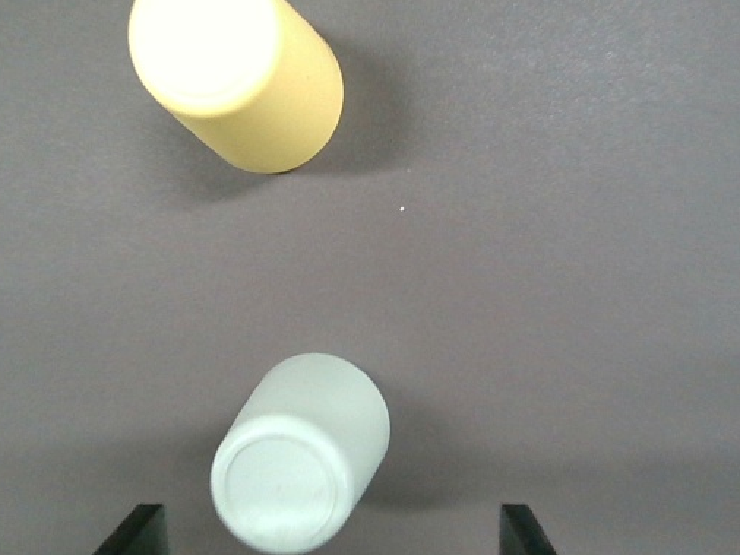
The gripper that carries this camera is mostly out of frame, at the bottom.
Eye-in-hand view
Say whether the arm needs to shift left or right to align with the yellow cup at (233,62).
left

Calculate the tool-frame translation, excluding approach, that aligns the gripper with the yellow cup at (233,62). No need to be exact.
left 3 centimetres, up 15 centimetres

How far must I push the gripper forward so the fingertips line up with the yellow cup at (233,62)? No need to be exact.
5 centimetres

